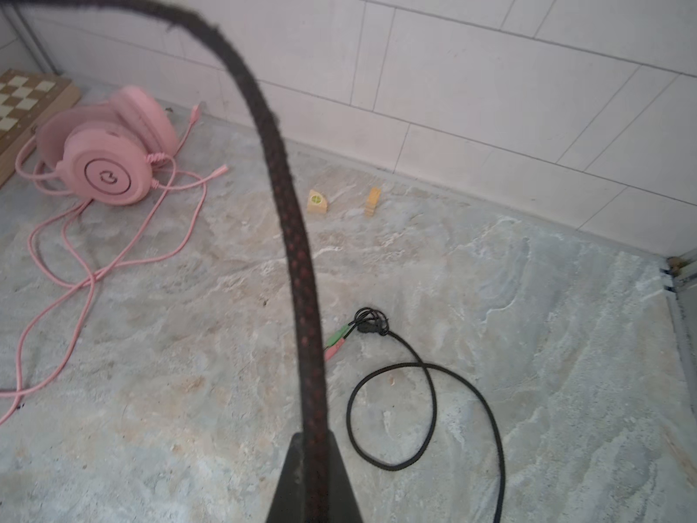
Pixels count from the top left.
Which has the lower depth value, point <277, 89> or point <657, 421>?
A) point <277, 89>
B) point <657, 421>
B
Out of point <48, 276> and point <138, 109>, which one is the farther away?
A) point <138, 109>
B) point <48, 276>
A
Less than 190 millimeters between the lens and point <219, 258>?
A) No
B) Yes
A
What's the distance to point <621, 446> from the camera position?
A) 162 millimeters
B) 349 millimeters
B
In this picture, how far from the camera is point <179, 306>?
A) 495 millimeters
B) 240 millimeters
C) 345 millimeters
C
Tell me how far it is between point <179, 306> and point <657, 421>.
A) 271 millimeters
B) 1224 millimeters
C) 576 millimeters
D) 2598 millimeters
C
